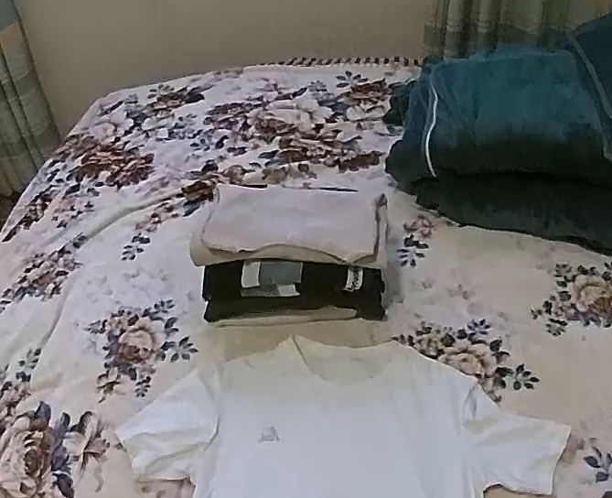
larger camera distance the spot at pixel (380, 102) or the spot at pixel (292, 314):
spot at pixel (380, 102)
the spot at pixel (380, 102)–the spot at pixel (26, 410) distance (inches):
44.9
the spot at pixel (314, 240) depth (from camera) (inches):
35.3
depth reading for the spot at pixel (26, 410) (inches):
37.0
